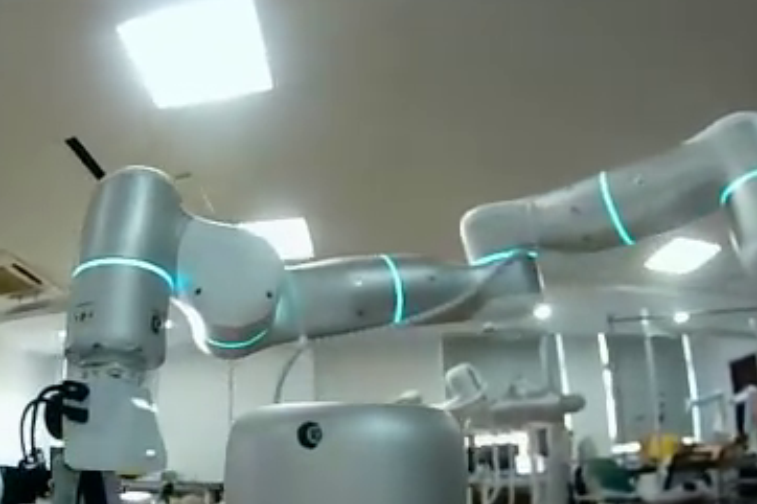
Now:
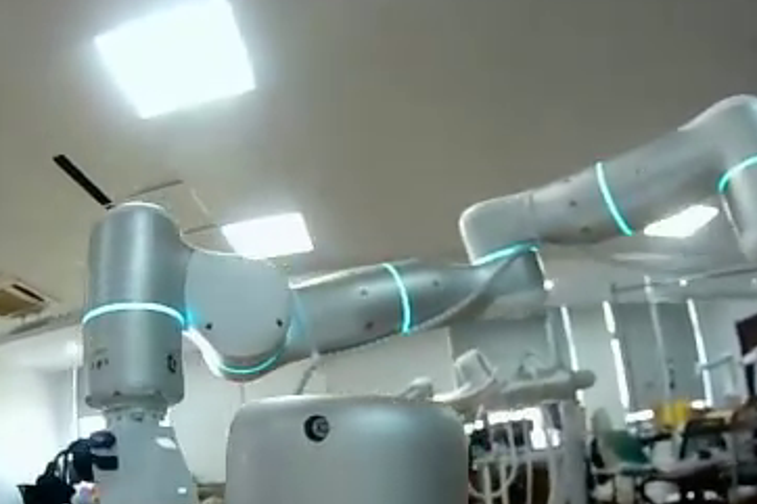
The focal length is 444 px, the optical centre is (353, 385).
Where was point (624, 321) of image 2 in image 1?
[617, 352]
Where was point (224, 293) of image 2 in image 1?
[217, 262]
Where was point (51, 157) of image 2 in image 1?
[62, 139]
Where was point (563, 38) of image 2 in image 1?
[579, 64]
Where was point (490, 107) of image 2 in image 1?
[501, 127]
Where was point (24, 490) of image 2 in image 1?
[4, 471]
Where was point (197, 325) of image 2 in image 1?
[187, 291]
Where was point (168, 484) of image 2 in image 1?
[137, 444]
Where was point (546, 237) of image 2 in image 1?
[546, 242]
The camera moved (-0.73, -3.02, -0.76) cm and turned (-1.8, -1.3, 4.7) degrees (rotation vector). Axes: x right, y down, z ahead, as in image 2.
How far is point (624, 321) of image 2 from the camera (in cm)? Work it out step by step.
Same point in image 1: (617, 352)
Lens distortion: too large to triangulate
Depth ~ 436.5 cm
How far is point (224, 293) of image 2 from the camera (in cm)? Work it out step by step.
Same point in image 1: (217, 262)
Lens distortion: too large to triangulate
Depth ~ 39.9 cm
